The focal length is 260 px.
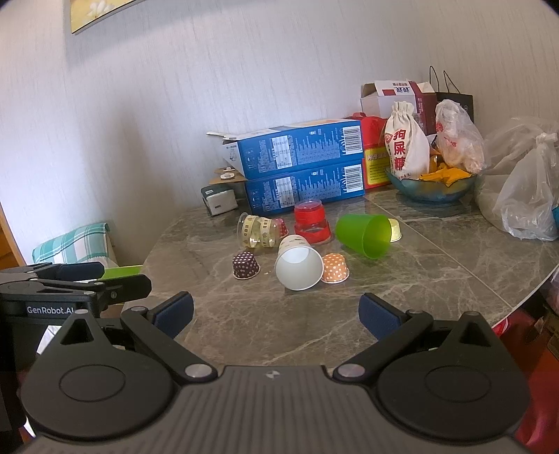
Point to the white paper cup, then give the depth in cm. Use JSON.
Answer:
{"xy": [298, 266], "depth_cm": 37.1}

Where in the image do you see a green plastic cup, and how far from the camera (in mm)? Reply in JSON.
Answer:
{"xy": [363, 235], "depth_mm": 386}

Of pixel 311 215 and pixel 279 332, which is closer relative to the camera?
pixel 279 332

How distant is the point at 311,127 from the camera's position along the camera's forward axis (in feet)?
1.921

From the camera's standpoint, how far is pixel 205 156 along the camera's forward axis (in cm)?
82.7

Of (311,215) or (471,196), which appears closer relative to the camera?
(311,215)

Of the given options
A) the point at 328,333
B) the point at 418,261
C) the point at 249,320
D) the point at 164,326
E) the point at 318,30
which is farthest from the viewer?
the point at 318,30

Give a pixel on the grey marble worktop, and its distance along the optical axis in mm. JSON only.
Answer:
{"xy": [419, 272], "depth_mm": 352}

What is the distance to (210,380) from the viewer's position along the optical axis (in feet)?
0.179

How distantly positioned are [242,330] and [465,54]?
109.6cm

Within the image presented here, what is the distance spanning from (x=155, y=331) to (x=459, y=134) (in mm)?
604

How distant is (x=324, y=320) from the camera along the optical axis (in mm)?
318

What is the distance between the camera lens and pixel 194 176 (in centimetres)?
84.7

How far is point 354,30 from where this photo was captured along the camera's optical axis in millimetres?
702

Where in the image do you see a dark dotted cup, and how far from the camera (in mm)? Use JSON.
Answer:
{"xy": [245, 265], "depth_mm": 435}

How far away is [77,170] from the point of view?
0.748m

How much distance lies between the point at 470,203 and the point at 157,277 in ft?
2.425

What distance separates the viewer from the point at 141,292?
17.5cm

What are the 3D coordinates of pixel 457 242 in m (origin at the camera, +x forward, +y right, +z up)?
(0.389, 0.325, -0.015)

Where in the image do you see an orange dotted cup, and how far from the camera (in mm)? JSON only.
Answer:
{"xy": [335, 268], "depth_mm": 376}

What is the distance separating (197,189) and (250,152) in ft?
1.157

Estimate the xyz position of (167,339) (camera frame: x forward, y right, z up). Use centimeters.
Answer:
(6.9, -3.3, -3.2)
